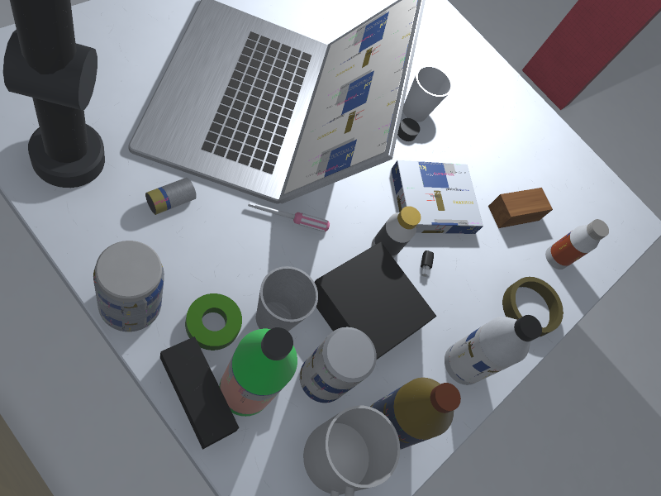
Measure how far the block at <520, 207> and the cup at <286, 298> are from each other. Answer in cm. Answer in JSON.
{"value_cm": 42.8}
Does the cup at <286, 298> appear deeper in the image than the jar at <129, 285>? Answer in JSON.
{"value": true}
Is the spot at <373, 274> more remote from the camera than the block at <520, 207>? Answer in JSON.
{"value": false}
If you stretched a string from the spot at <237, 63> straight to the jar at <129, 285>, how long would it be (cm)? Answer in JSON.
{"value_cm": 47.2}
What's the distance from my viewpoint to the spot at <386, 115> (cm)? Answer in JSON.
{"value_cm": 78.6}
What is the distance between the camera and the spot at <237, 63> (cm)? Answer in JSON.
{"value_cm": 96.7}
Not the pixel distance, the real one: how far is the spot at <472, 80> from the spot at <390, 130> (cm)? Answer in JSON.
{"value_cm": 44.9}
